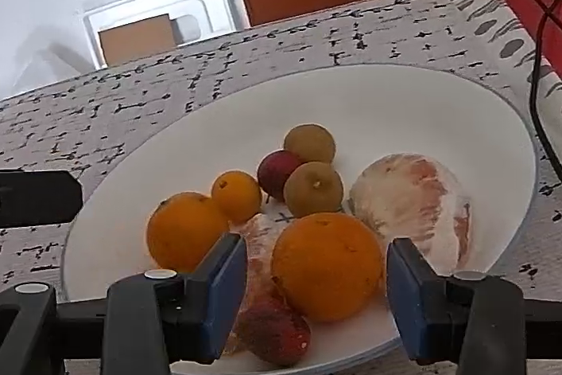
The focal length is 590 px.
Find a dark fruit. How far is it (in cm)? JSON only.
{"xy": [316, 190], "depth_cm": 23.9}
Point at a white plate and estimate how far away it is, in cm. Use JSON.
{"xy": [377, 111], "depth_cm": 28.6}
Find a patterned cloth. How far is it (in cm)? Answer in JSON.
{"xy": [82, 125], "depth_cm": 41.4}
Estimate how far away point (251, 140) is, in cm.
29.6
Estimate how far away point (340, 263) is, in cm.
18.3
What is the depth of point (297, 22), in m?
0.485
